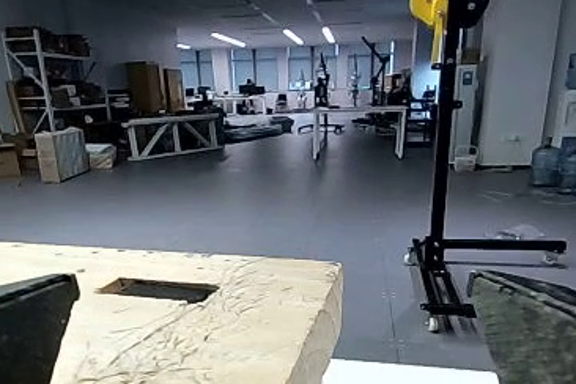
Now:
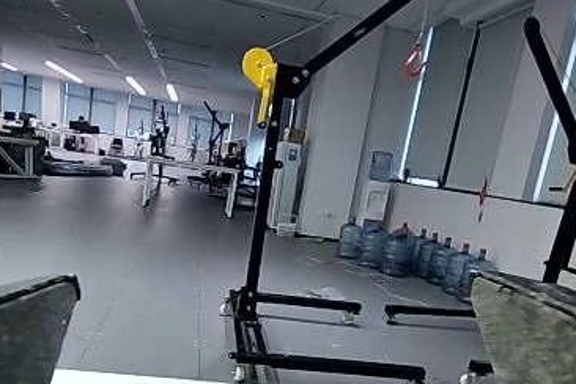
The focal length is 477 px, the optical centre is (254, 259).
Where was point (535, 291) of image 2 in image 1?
on the gripper
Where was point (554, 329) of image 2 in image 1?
on the gripper
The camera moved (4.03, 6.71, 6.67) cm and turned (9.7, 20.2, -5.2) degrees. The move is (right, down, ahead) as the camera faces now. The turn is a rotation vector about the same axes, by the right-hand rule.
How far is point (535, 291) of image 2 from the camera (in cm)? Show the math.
Same point in image 1: it moves with the camera, so can't triangulate
Depth ≈ 7.7 cm
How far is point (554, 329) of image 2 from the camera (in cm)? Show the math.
Same point in image 1: it moves with the camera, so can't triangulate
Depth ≈ 7.1 cm
